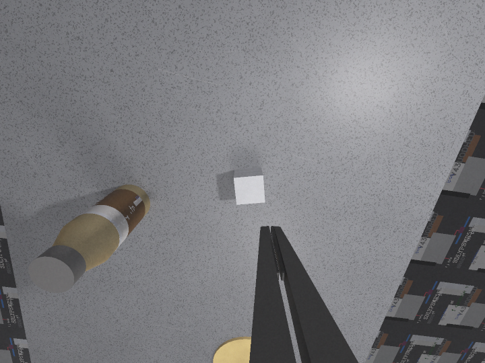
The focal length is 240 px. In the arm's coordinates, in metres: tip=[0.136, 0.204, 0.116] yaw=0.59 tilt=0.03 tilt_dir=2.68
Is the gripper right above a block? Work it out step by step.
Block: at (249, 185)
Going straight down, the gripper lands at: (256, 162)
Offset right in the picture: about -0.009 m
Offset up in the picture: about -0.017 m
Picture right, in the arm's axes = (cos(yaw), sin(yaw)) = (cos(0.59), sin(0.59)) = (0.831, 0.556)
Picture up, in the arm's axes = (-sin(yaw), cos(yaw)) = (-0.556, 0.831)
Move = offset right * picture right + offset up * picture up = -0.009 * (0.831, 0.556) + (-0.017) * (-0.556, 0.831) = (0.002, -0.019) m
Target = tip + move = (0.136, 0.204) + (0.002, -0.019) = (0.138, 0.185) m
Distance to move = sqrt(0.002^2 + (-0.019)^2) = 0.019 m
Lined up (within 0.02 m)? 0.019 < 0.02, so yes
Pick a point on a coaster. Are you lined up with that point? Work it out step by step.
Coaster: at (234, 351)
Going straight down, the gripper lands at: (256, 162)
Offset right in the picture: about -0.028 m
Offset up in the picture: about -0.281 m
Picture right, in the arm's axes = (cos(yaw), sin(yaw)) = (cos(0.59), sin(0.59)) = (0.831, 0.556)
Picture up, in the arm's axes = (-sin(yaw), cos(yaw)) = (-0.556, 0.831)
Move = offset right * picture right + offset up * picture up = -0.028 * (0.831, 0.556) + (-0.281) * (-0.556, 0.831) = (0.133, -0.249) m
Target = tip + move = (0.136, 0.204) + (0.133, -0.249) = (0.269, -0.045) m
Distance to move = sqrt(0.133^2 + (-0.249)^2) = 0.282 m
Lined up (within 0.02 m)? 0.282 >= 0.02, so no
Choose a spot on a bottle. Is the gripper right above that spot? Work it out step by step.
Bottle: at (89, 238)
Going straight down, the gripper lands at: (256, 162)
Offset right in the picture: about -0.131 m
Offset up in the picture: about -0.035 m
Picture right, in the arm's axes = (cos(yaw), sin(yaw)) = (cos(0.59), sin(0.59)) = (0.831, 0.556)
Picture up, in the arm's axes = (-sin(yaw), cos(yaw)) = (-0.556, 0.831)
Move = offset right * picture right + offset up * picture up = -0.131 * (0.831, 0.556) + (-0.035) * (-0.556, 0.831) = (-0.089, -0.102) m
Target = tip + move = (0.136, 0.204) + (-0.089, -0.102) = (0.047, 0.102) m
Distance to move = sqrt((-0.089)^2 + (-0.102)^2) = 0.135 m
Lined up (within 0.02 m)? 0.135 >= 0.02, so no
